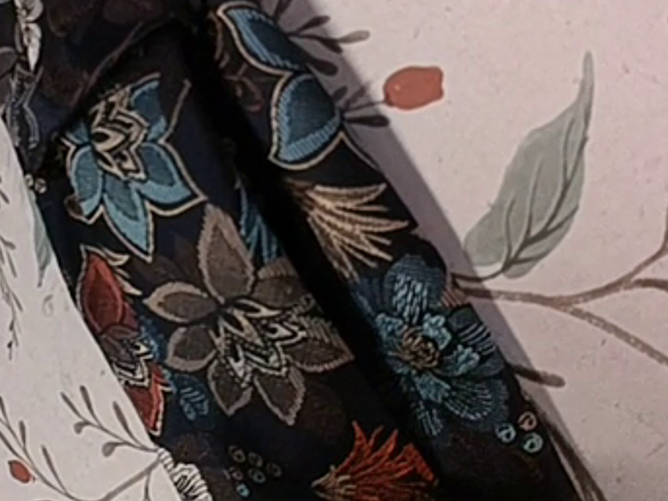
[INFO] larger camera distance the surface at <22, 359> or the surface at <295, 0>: the surface at <22, 359>
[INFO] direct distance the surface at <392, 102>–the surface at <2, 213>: 103 mm
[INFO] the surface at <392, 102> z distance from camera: 96 mm
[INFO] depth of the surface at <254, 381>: 100 mm
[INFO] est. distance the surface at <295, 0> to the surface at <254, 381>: 60 mm
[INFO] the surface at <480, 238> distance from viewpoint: 94 mm
